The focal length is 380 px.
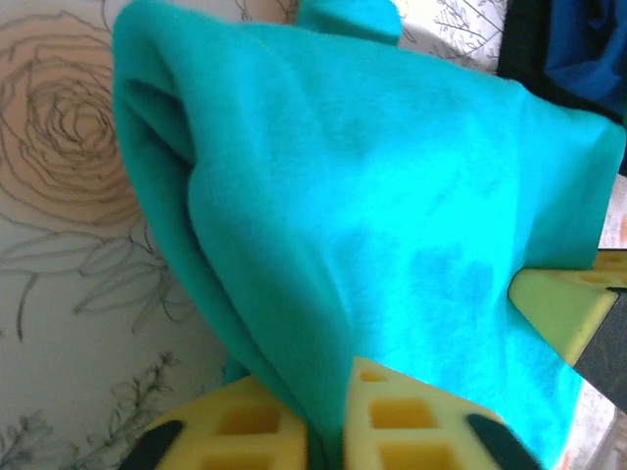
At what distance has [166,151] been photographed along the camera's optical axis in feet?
0.22

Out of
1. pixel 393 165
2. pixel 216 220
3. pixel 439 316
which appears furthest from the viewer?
pixel 439 316

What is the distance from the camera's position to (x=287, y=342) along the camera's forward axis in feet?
0.21

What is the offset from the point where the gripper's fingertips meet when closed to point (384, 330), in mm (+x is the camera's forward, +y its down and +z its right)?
(12, -8, 17)

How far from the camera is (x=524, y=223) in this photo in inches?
5.99

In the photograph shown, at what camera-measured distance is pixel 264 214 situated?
6.3 cm

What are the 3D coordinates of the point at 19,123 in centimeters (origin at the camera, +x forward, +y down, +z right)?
(6.6, -1.9, -5.2)

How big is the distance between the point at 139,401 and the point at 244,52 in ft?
0.25

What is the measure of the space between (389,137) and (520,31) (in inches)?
5.97

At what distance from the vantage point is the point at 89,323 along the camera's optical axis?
76mm

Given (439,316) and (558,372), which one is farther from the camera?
(558,372)

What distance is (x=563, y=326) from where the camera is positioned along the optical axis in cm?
15.3

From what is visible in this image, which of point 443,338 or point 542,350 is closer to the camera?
point 443,338

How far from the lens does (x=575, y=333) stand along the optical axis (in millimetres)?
150

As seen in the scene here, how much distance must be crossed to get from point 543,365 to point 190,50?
7.51 inches

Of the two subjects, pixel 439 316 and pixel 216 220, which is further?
pixel 439 316

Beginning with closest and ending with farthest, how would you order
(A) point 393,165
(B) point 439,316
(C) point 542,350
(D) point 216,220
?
(D) point 216,220 < (A) point 393,165 < (B) point 439,316 < (C) point 542,350

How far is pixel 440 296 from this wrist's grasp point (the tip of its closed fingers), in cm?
5.1

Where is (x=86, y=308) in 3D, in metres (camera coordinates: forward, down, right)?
(0.076, 0.015, -0.046)

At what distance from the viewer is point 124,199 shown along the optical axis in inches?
3.10

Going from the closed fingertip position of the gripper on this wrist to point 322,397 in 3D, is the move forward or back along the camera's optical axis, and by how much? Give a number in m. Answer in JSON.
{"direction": "back", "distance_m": 0.030}

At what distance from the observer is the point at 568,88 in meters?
0.18

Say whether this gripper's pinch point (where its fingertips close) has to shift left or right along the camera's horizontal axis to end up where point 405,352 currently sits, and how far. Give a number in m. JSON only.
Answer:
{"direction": "right", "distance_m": 0.025}

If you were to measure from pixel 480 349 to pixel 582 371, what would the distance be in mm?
47

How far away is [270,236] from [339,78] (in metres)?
0.05

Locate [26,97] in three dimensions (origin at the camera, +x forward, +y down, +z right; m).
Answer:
(0.066, -0.024, -0.051)

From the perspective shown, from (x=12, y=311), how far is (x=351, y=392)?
0.208ft
